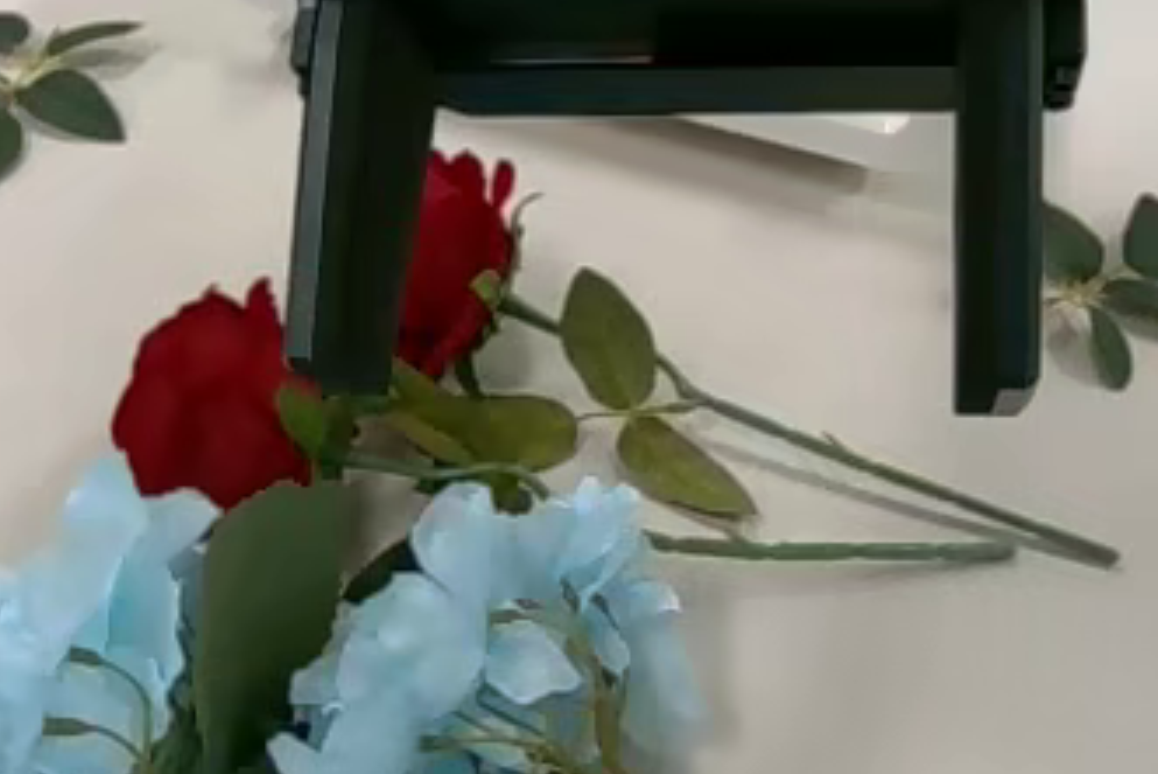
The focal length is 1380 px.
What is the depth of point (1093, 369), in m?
0.59
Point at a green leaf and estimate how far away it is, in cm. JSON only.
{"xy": [613, 348], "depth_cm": 54.8}
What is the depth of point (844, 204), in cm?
65.5
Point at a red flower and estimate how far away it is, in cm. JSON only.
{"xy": [204, 394], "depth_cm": 42.1}
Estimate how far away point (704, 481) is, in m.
0.51
